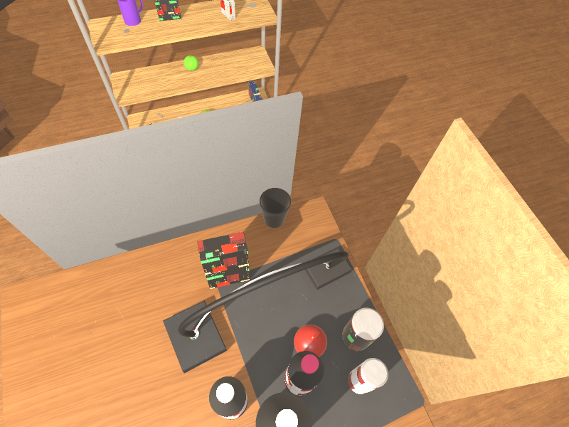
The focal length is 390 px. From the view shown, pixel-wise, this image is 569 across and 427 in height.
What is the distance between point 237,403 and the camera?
27.51 inches

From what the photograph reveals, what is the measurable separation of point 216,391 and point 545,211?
2.124 m

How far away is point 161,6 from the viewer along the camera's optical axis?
1.728 m

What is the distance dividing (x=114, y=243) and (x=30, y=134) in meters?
1.293

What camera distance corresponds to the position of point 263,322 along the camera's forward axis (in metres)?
0.918

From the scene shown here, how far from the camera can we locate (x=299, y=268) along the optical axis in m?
0.733

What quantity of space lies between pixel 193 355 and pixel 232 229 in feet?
1.079

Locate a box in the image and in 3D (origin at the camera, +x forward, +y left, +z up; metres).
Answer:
(225, 260), at (0.829, 0.125, -0.098)

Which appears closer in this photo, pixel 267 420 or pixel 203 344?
pixel 267 420

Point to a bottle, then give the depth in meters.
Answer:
(228, 398), 0.666 meters

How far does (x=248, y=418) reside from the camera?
2.688 feet

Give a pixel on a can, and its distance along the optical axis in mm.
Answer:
[363,329], 801 mm

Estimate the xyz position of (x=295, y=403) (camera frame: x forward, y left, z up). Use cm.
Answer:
(60.5, -1.7, -29.0)

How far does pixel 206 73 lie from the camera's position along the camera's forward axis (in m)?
2.059

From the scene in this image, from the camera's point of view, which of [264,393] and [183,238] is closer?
[264,393]

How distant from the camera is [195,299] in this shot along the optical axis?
93.8 cm

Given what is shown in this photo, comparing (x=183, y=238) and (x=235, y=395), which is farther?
(x=183, y=238)

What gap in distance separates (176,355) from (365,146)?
5.705 feet

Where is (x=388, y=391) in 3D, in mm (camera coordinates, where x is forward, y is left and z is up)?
(859, -227, -387)

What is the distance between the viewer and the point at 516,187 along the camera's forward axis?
219.1cm
